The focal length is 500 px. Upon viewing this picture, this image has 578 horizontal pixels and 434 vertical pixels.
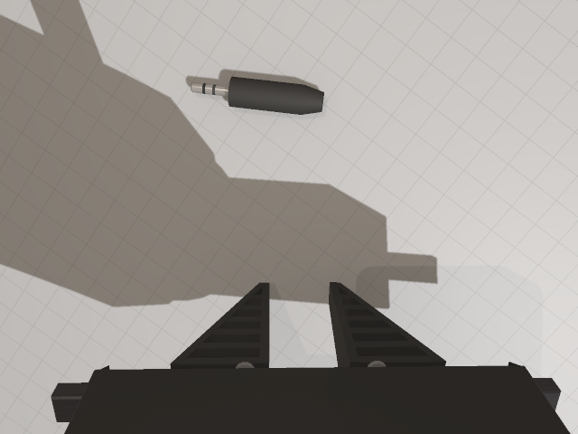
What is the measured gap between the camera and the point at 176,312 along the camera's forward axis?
7.76 inches

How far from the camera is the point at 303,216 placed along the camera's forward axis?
18.5 centimetres

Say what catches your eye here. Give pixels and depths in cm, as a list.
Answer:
- plug [266, 95]: 16.8 cm

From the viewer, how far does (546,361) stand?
188 millimetres

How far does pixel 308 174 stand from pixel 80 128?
0.282ft

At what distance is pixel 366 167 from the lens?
0.180 metres

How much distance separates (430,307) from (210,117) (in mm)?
107

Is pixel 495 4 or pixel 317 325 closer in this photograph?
pixel 495 4

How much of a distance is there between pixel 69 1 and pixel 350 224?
128 mm

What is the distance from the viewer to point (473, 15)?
16.8cm

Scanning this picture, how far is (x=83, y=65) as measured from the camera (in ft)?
0.597

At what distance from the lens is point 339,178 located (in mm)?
182

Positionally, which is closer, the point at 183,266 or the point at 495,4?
the point at 495,4

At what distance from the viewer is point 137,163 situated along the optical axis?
187 mm

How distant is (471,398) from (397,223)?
78mm

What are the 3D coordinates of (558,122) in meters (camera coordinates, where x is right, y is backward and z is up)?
(0.092, -0.172, 0.032)

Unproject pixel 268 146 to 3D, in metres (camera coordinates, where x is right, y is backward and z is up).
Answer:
(-0.007, -0.182, 0.026)
